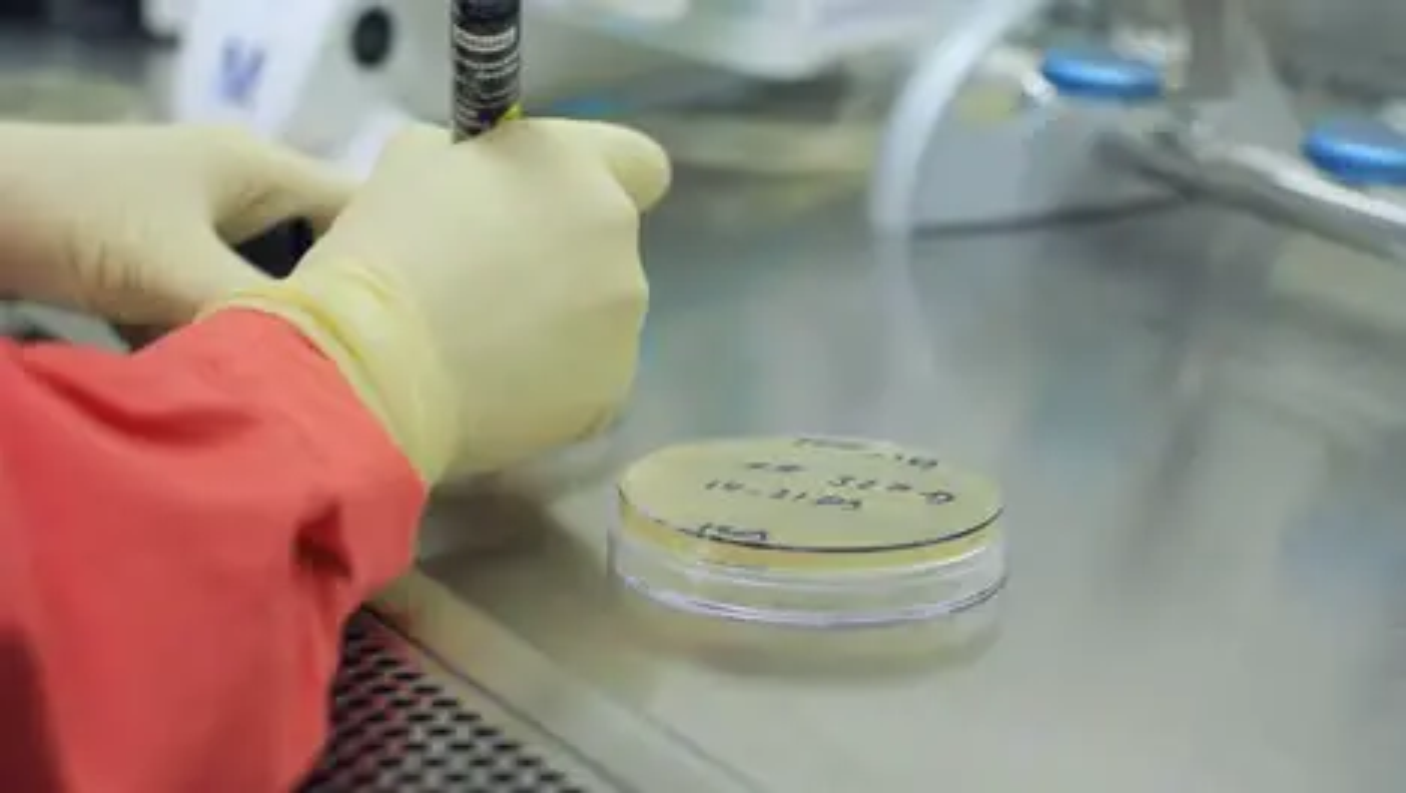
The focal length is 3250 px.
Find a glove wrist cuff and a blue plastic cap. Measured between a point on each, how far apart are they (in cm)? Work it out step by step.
Glove wrist cuff: pixel (371, 352), depth: about 74.2 cm
Blue plastic cap: pixel (1101, 76), depth: about 102.2 cm
Gap in the image plane: about 22.1 cm
Depth gap = 102.2 - 74.2 = 28.0 cm
Straight-line distance = sqrt(gap in the image plane^2 + depth gap^2) = sqrt(22.1^2 + 28.0^2) = 35.7 cm
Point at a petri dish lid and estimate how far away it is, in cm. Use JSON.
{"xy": [806, 533], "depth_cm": 78.4}
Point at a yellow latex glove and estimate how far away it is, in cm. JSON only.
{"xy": [485, 289], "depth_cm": 77.8}
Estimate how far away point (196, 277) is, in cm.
83.9
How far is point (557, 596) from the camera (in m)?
0.80
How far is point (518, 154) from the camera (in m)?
0.80
